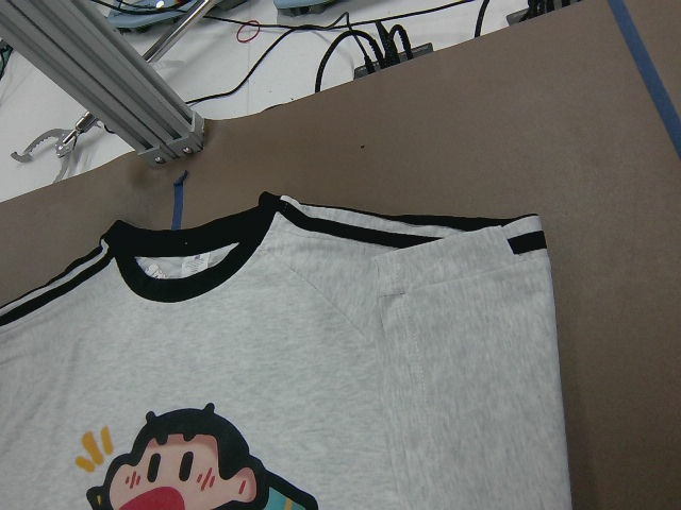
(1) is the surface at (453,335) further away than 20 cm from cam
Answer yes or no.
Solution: yes
